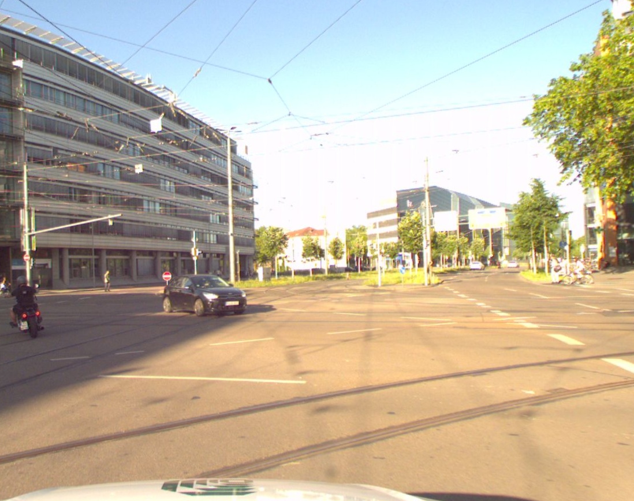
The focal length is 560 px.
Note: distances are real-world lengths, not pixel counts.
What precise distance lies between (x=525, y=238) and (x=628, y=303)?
4850cm

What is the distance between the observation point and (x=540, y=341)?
11247 mm

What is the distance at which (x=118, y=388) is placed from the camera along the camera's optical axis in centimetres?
690

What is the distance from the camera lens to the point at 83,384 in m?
7.19

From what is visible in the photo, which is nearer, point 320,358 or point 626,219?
point 320,358

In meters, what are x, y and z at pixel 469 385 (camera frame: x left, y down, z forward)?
(-1.75, 1.64, 7.33)

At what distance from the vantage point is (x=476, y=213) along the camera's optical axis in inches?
2776

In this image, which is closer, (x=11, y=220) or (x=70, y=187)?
(x=11, y=220)

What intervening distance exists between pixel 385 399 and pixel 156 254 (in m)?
68.6

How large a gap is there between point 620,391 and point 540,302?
15008 millimetres

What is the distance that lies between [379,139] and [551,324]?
7.74 meters

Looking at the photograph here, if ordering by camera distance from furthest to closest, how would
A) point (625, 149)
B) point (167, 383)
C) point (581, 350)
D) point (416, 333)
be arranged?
1. point (625, 149)
2. point (416, 333)
3. point (581, 350)
4. point (167, 383)

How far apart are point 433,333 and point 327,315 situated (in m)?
5.70

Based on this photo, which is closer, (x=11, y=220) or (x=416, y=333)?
(x=416, y=333)

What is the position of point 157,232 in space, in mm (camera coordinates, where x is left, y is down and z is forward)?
(20865, -2304, 69513)

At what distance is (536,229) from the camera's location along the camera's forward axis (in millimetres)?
58595

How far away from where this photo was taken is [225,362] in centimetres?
907

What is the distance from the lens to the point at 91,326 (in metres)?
15.3

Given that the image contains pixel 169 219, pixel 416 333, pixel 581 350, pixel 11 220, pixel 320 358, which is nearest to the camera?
pixel 320 358

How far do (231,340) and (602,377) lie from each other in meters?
6.65

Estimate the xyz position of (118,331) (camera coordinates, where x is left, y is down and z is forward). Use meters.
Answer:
(5.32, 2.11, 14.08)

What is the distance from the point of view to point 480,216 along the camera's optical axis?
231 feet

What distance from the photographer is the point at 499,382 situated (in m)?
7.54
